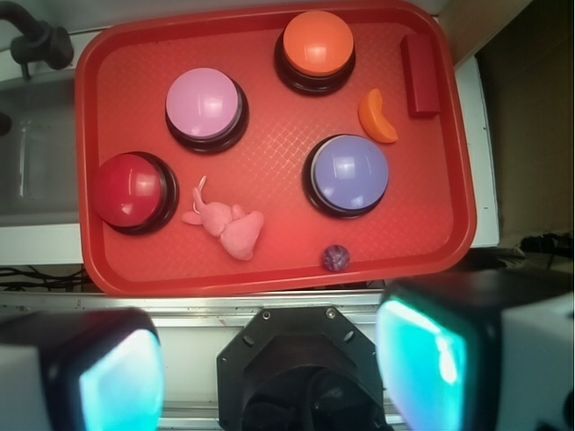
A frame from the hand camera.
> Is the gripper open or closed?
Open
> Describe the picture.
A robot's gripper is above a red tray holding four round push buttons, a pink toy animal, an orange wedge-shaped piece, a red block and a small dark purple ball.
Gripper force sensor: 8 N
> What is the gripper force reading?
8 N
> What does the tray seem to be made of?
Plastic
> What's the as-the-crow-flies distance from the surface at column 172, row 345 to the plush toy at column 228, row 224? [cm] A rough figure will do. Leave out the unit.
14
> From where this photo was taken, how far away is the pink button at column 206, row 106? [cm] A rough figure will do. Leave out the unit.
28
